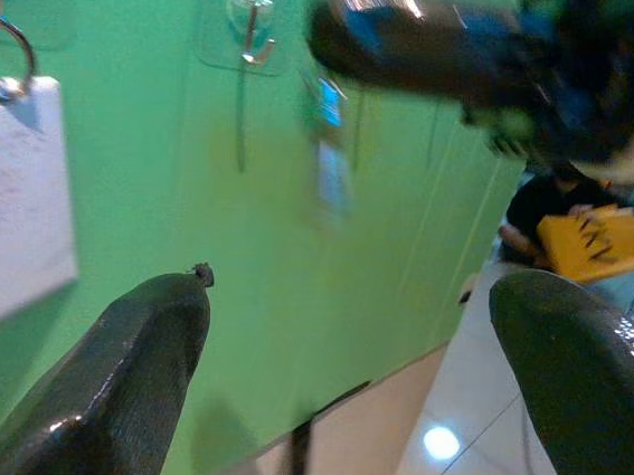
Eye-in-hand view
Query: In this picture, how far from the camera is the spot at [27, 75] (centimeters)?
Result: 14.5 cm
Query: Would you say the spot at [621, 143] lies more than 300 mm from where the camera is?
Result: nope
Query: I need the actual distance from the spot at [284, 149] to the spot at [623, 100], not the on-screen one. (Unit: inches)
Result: 6.2 in
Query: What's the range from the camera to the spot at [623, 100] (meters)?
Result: 0.137 m
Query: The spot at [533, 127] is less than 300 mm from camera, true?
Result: yep
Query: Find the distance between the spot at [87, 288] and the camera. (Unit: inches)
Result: 7.6 in
